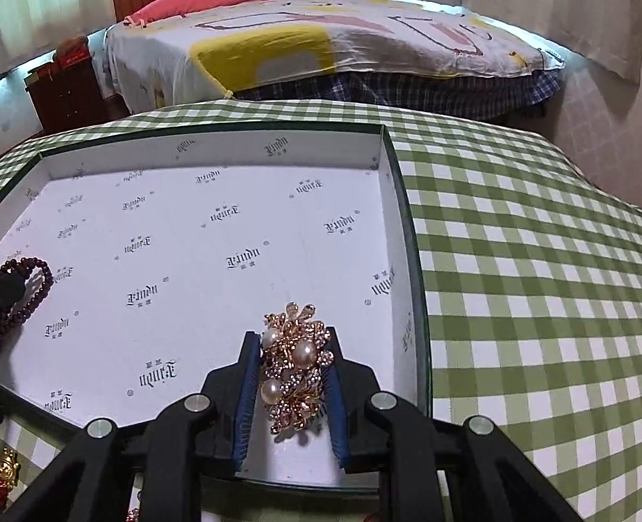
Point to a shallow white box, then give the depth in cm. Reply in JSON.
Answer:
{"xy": [400, 194], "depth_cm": 16.0}

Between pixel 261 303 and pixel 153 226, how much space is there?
98 millimetres

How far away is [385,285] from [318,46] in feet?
1.38

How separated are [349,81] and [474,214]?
376 millimetres

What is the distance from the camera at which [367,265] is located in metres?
0.17

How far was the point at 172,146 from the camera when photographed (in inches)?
8.86

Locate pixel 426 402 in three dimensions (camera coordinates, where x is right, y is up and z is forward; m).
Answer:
(0.034, -0.044, 0.091)

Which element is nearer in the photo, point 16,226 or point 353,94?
point 16,226

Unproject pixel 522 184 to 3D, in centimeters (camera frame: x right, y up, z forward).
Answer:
(17.1, 6.3, 22.8)

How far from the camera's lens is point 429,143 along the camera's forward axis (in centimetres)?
25.8

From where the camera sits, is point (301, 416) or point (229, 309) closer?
point (301, 416)

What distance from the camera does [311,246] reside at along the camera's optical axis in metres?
0.18

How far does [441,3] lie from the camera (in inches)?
45.46

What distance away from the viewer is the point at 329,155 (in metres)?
0.23

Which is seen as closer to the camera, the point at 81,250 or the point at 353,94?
the point at 81,250

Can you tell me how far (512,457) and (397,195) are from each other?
138mm

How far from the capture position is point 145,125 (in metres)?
0.33

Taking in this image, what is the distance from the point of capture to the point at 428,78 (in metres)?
0.58
